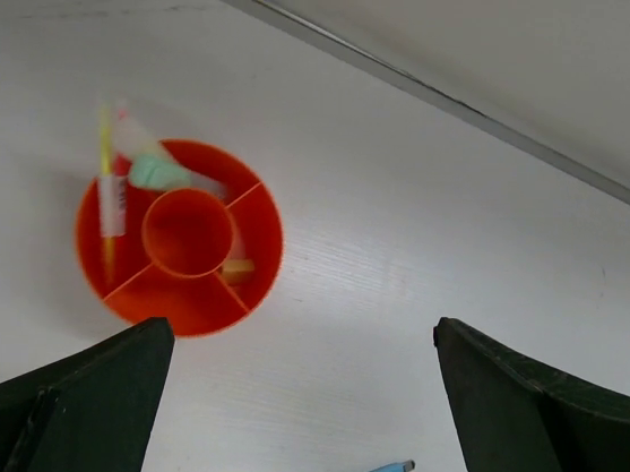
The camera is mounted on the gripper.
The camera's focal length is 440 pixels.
<question>If you extend the line from the tan eraser near x=238, y=268 through the yellow pen near x=104, y=147 beyond the yellow pen near x=104, y=147, does it keep heading right or left horizontally?
a. right
b. left</question>
<answer>b. left</answer>
<question>Would it be wrong to say the pale green marker near x=160, y=172 is in the right half of the picture?
a. yes
b. no</question>
<answer>a. yes</answer>
<question>After a quarter turn to the right, which edge would the yellow pen near x=104, y=147 be closer to, the bottom or top?
a. top
b. bottom</question>
<answer>a. top</answer>
<question>Does hugging the left side of the frame give less or more clearance from the tub near x=182, y=323 than hugging the right side?
a. less
b. more</question>
<answer>a. less</answer>
